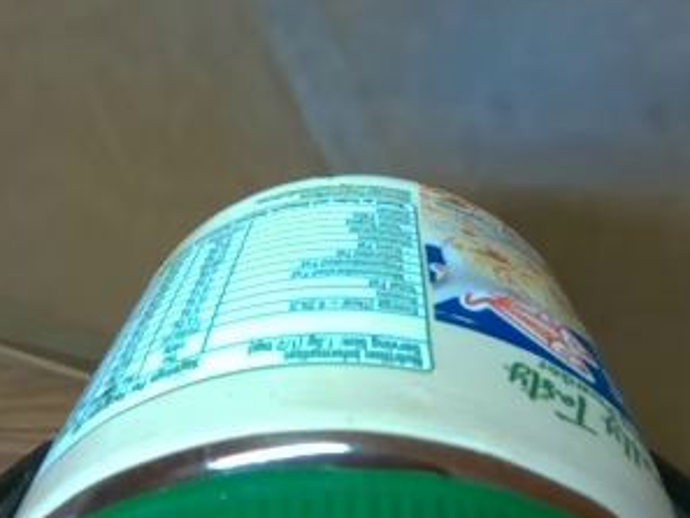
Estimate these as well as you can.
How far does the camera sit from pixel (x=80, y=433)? Roughly 7.7 cm from the viewpoint.
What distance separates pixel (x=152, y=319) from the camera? About 9.0 cm.
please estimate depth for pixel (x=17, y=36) It's roughly 18.9 cm from the lens.
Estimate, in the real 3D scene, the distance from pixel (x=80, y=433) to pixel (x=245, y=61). It comes to 10.5 cm.
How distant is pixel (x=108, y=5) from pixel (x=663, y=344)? That's roughly 15.2 cm.
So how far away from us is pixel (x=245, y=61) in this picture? Close to 16.3 cm.
